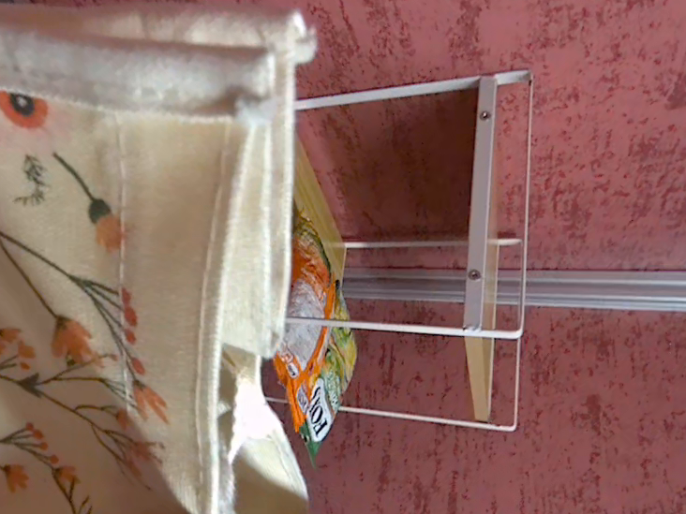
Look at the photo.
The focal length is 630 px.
Operator: Depth reading at the spot at pixel (315,198)?
A) 517mm
B) 735mm
Robot: B) 735mm
Operator: How much distance separates the camera from the spot at pixel (501,91)?
A) 603mm
B) 323mm
C) 173mm
D) 1126mm
Robot: A) 603mm
Operator: The spot at pixel (600,128) — depth?
A) 2519mm
B) 4965mm
C) 648mm
D) 1278mm
Robot: C) 648mm
Operator: Along the optical axis, what's the offset from the spot at pixel (631,25) to the spot at pixel (628,176)?
A) 696mm
B) 355mm
C) 181mm
Robot: C) 181mm
Operator: How far apart, point to point, are the spot at pixel (501,91) and the spot at pixel (315,198)?
A) 140mm
B) 61mm
C) 93mm
D) 213mm
Robot: D) 213mm
Operator: Which object, the spot at pixel (44,170) or the spot at pixel (652,362), has more distance to the camera?
A) the spot at pixel (44,170)
B) the spot at pixel (652,362)
Robot: B) the spot at pixel (652,362)
